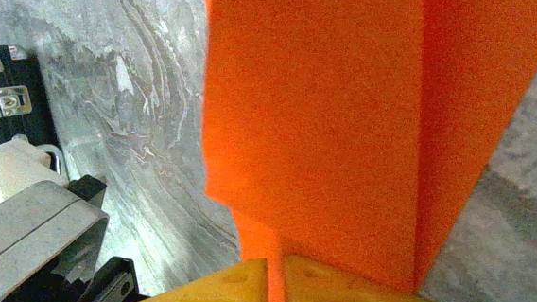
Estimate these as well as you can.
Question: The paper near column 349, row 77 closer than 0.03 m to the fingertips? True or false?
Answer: false

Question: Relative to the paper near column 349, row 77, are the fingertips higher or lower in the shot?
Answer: lower

